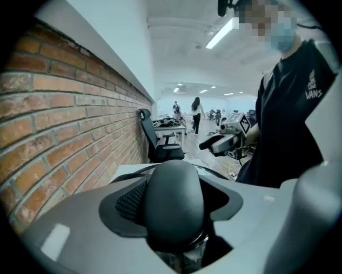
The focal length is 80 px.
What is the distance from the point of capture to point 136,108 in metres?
1.033

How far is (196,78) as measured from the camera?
7.860ft

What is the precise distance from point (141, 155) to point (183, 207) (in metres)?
1.181

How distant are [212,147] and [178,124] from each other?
1.664 metres

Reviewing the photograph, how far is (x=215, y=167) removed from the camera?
61.87 inches

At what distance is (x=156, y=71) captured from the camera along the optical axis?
223.5 centimetres

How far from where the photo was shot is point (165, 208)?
0.065m

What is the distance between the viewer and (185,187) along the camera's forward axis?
0.276 feet

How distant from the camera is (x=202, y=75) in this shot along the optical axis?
7.618 feet

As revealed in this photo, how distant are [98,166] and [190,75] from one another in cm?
319.2

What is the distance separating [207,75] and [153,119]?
8.250ft

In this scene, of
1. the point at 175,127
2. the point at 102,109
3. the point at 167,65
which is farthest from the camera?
the point at 167,65

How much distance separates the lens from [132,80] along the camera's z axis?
641mm

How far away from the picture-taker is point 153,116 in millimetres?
2761

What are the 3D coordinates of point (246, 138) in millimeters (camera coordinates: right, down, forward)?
(255, 7, 216)

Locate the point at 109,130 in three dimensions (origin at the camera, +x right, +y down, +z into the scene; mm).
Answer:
(-398, -40, 454)

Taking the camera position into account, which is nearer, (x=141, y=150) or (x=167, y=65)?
(x=141, y=150)

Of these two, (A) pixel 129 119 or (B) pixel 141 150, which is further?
(B) pixel 141 150

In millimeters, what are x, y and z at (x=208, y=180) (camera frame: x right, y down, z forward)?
(46, 52, 87)

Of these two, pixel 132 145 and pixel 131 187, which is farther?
pixel 132 145

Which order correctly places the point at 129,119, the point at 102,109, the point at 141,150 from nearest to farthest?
the point at 102,109
the point at 129,119
the point at 141,150

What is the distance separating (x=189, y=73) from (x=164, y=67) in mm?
864

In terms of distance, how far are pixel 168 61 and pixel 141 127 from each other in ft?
8.171
